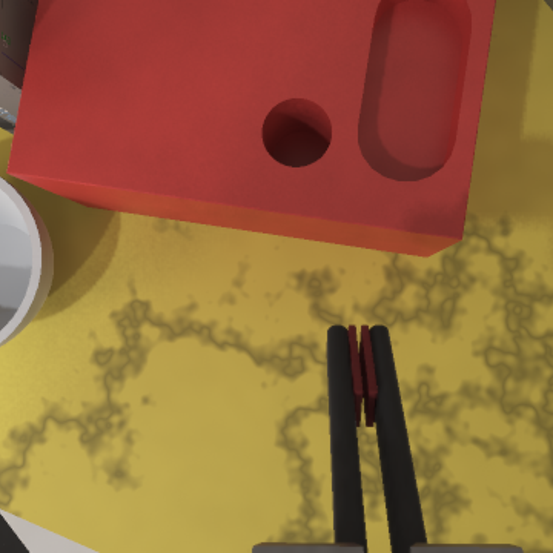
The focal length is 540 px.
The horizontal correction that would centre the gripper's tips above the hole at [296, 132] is 6.9 centimeters.
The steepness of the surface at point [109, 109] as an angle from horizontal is 0°.
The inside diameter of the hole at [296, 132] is 2.4 centimeters.
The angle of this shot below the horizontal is 84°.
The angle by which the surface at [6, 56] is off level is 90°.
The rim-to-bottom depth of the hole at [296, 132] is 3.5 centimeters.
